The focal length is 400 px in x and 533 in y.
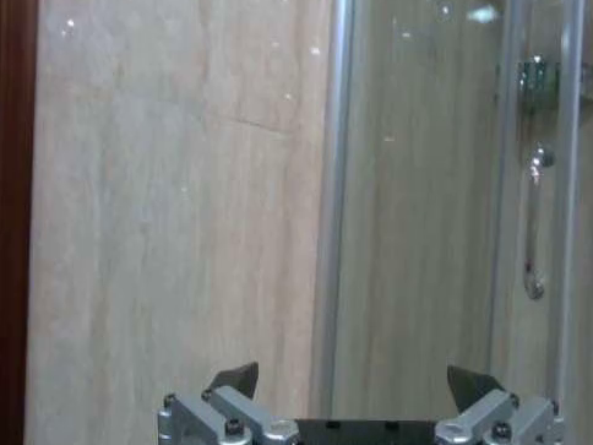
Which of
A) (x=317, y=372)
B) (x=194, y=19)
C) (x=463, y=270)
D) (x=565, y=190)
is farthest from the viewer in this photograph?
(x=317, y=372)

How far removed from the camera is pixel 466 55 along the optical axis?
61.5cm

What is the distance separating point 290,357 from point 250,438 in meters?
0.711

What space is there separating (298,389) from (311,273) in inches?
7.24

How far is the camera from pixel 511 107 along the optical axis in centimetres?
54.2

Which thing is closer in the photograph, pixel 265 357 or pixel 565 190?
pixel 565 190

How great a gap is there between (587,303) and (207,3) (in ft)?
4.078

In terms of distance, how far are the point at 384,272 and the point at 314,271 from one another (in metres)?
0.172

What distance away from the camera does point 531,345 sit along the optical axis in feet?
1.688

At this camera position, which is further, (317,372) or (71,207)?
(317,372)

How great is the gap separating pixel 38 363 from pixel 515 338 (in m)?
0.667

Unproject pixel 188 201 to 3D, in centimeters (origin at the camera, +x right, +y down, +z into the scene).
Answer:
(-18.1, -2.5, 69.7)

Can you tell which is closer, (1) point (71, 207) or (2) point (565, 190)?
(2) point (565, 190)

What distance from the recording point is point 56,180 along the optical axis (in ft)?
1.964

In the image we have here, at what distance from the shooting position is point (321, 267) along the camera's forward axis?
2.759 feet

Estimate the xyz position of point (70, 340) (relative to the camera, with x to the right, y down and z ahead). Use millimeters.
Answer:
(-327, 130, 609)

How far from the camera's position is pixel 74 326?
611mm

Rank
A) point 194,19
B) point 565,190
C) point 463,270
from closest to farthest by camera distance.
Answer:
point 565,190, point 463,270, point 194,19

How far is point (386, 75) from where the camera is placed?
762 millimetres

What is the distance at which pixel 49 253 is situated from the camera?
0.594 m

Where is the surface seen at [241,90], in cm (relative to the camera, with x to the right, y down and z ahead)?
(-9.7, -18.0, 74.7)

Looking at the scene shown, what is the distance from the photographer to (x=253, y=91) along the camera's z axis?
760mm

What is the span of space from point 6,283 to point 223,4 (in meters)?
0.460
